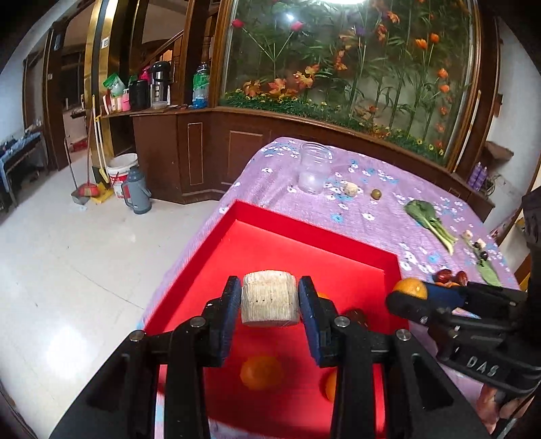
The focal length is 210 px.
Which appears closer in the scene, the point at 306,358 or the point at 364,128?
the point at 306,358

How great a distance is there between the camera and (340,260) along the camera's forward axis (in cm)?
26.6

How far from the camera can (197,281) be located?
0.202 metres

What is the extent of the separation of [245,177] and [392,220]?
31.3 centimetres

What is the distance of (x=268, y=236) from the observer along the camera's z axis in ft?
0.899

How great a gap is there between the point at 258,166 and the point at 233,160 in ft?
3.466

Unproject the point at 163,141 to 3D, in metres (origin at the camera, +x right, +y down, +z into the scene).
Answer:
(-0.741, -0.597, 1.218)

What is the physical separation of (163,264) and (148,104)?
3.755 feet

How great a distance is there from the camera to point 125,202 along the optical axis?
1457 millimetres

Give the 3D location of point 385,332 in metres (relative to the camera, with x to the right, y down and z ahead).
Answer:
(0.134, 0.121, 0.191)

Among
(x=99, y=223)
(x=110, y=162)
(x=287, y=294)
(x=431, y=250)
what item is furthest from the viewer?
(x=110, y=162)

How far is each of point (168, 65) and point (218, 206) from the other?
5.312 feet

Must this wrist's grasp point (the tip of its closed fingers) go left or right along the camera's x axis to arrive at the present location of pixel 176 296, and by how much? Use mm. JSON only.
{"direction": "left", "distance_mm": 84}

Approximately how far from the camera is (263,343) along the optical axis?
16.7cm

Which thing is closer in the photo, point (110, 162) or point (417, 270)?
point (417, 270)

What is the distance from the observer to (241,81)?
1130 millimetres

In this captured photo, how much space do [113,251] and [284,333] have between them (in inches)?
55.02

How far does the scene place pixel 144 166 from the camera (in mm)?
1370

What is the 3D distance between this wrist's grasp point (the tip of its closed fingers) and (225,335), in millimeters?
58

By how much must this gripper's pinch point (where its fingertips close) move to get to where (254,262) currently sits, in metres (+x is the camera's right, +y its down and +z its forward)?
(-0.018, 0.005, 0.108)

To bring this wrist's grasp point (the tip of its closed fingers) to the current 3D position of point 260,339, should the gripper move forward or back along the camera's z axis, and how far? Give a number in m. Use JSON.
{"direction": "forward", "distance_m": 0.039}

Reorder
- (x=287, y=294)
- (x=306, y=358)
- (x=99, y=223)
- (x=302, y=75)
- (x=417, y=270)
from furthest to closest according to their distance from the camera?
(x=99, y=223), (x=302, y=75), (x=417, y=270), (x=306, y=358), (x=287, y=294)

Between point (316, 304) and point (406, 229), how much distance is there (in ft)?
1.223

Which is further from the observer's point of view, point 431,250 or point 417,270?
point 431,250

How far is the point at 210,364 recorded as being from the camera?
0.212ft

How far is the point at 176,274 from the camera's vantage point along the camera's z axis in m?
0.219

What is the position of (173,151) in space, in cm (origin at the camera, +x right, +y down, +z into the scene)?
(-67.0, -52.8, 126.3)
